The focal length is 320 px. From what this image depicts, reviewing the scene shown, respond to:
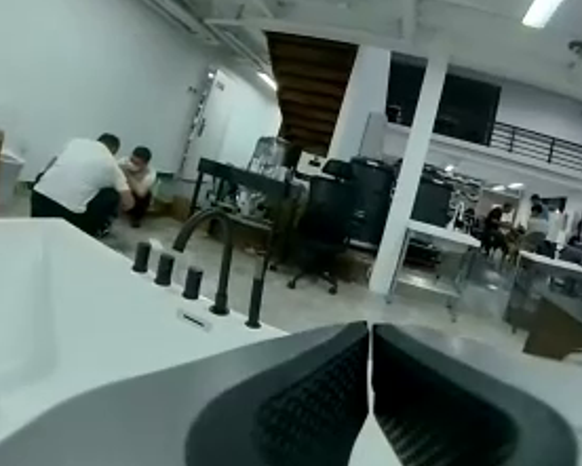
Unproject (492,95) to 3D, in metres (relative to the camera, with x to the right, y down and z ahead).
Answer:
(3.683, -2.477, 4.728)

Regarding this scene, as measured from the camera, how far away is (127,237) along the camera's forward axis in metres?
3.059

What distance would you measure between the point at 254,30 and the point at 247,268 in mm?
3429

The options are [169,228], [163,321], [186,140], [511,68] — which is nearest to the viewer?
[163,321]

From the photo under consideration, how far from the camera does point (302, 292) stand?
2934 mm

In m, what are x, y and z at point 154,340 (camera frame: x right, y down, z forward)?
(-0.405, 0.322, 0.954)

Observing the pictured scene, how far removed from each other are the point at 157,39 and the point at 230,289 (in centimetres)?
375.2

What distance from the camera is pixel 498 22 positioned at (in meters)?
2.225

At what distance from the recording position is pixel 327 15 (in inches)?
127.57

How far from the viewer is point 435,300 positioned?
3419 mm

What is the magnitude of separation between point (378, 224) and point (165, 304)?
10.050 feet

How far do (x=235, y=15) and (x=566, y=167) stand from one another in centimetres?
639.6

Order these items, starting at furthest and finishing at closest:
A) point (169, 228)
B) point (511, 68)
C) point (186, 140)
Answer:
point (186, 140), point (169, 228), point (511, 68)

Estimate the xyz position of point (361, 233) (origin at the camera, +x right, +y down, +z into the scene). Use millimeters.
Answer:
(818, 12, 3702)

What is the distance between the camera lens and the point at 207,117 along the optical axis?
208.47 inches

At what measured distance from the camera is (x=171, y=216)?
4.189 metres

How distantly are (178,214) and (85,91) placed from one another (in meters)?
1.895

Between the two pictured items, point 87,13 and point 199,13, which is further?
point 199,13

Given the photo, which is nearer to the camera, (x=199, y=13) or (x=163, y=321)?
(x=163, y=321)

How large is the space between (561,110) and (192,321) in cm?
699.6

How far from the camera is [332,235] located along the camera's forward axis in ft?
11.240

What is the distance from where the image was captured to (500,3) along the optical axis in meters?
1.961

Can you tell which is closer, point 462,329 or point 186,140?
point 462,329
